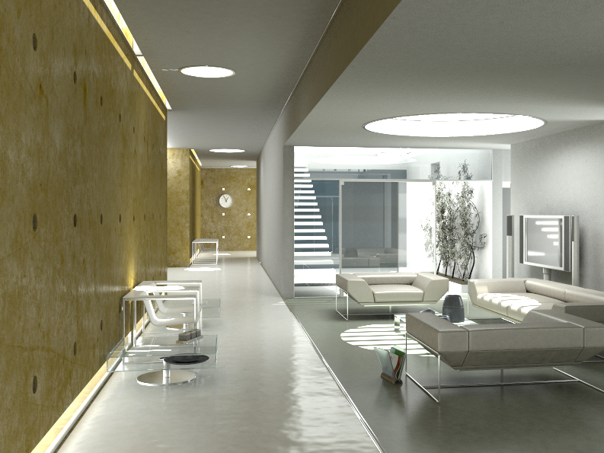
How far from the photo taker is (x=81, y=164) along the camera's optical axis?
500 centimetres

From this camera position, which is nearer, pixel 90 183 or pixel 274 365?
pixel 90 183

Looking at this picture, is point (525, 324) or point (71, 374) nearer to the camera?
point (71, 374)

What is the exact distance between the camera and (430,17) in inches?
160

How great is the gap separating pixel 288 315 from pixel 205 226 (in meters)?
17.3

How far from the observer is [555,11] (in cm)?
391

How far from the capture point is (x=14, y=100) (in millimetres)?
3455

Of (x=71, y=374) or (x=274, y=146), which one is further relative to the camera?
(x=274, y=146)

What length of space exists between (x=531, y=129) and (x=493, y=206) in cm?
308

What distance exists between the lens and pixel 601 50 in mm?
4856

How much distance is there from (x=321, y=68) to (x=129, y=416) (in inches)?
155

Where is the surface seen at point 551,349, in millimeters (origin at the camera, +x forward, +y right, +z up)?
(5395, 2014, -998)

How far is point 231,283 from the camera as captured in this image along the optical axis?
14.5 m

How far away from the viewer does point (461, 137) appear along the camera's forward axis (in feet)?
34.6

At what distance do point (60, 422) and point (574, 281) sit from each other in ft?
22.1

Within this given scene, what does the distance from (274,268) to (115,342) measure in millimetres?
7788

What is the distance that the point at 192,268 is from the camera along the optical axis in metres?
18.5

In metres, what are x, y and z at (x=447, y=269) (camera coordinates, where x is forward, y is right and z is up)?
(15.04, 3.26, -0.97)

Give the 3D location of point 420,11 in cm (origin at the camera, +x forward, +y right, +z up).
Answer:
(395, 70, 128)

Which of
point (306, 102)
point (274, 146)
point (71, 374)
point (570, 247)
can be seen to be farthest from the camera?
point (274, 146)

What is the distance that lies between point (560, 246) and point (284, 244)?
475 centimetres

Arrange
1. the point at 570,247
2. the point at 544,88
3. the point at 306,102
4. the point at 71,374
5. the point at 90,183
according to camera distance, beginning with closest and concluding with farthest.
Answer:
the point at 71,374 → the point at 90,183 → the point at 544,88 → the point at 306,102 → the point at 570,247

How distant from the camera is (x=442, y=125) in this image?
10.4m
